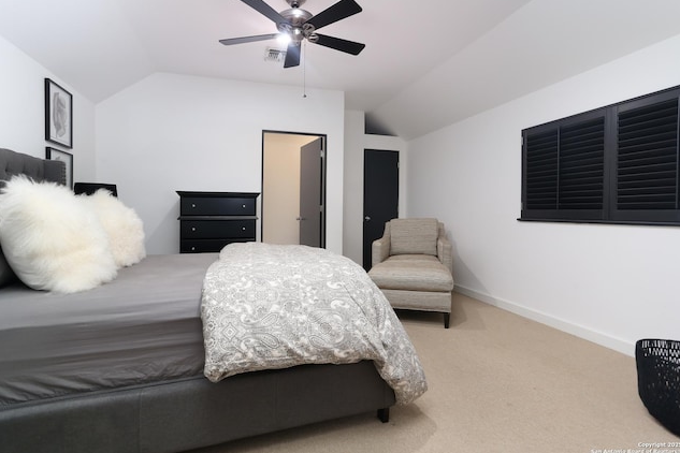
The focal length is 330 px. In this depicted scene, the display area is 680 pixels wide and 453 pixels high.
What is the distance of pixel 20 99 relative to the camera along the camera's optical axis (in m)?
2.34

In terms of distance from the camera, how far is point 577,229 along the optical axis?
2801 mm

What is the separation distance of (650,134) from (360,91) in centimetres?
297

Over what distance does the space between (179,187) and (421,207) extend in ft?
10.9

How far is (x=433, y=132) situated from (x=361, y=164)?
3.72 feet

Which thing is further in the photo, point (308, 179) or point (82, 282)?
point (308, 179)

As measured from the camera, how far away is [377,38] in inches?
116

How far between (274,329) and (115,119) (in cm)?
360

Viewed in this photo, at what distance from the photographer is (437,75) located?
12.0 ft

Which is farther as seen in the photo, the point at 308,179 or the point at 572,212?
the point at 308,179

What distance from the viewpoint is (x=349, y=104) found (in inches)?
190

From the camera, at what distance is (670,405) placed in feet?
5.06

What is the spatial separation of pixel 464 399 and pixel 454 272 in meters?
2.72

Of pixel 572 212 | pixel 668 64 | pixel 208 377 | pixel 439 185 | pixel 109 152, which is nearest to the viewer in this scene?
pixel 208 377

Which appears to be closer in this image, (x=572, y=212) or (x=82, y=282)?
(x=82, y=282)

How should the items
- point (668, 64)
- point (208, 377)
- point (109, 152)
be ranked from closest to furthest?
point (208, 377) → point (668, 64) → point (109, 152)

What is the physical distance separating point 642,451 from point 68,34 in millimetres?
4148

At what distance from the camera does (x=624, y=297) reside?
2437 mm

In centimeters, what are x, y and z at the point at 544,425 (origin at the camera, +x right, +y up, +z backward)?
(97, -95, -160)

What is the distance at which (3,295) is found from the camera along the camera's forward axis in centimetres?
123

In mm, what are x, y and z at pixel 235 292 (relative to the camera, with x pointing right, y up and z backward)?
(-415, -262, -1328)

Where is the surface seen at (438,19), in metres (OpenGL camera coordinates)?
(0.78, 1.63, -2.63)

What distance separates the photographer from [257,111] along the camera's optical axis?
4070 millimetres
